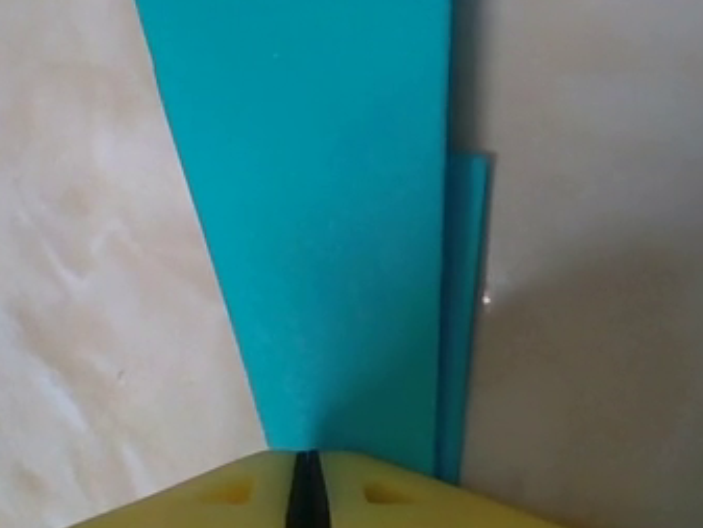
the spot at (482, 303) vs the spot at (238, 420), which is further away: spot at (238, 420)
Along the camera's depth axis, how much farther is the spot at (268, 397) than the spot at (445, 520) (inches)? 0.9
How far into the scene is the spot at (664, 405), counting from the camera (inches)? 2.8
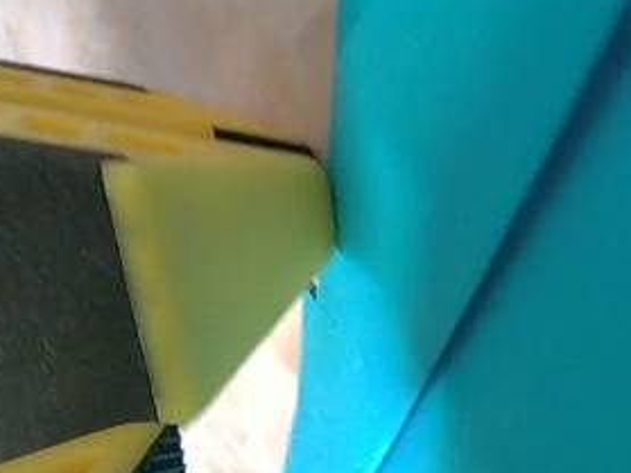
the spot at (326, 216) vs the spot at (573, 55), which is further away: spot at (326, 216)
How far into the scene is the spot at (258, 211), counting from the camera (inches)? 4.6
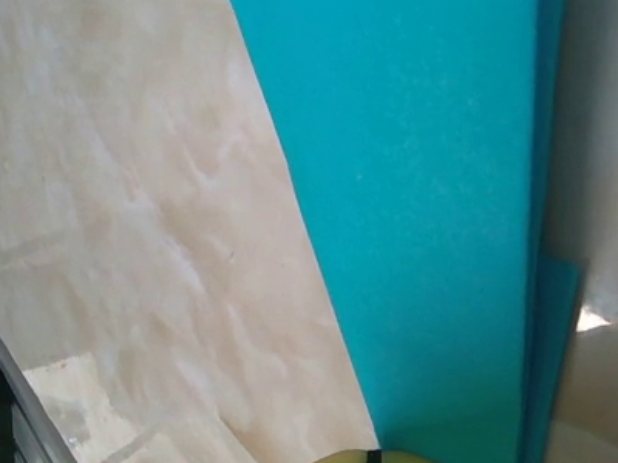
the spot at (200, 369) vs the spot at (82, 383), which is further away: spot at (82, 383)
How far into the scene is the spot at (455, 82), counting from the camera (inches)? 2.6
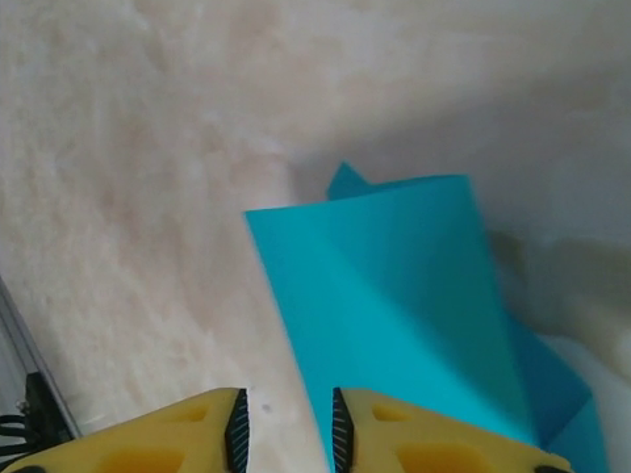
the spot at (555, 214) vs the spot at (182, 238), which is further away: spot at (182, 238)
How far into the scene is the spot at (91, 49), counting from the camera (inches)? 11.7
